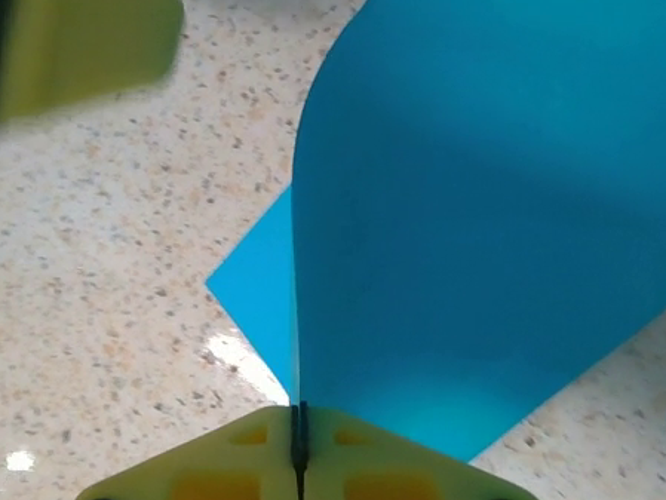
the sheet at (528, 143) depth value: 5.9 in
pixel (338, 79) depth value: 6.9 in
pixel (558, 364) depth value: 5.8 in
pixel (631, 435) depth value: 5.6 in
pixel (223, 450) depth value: 2.9 in
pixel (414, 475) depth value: 2.8 in
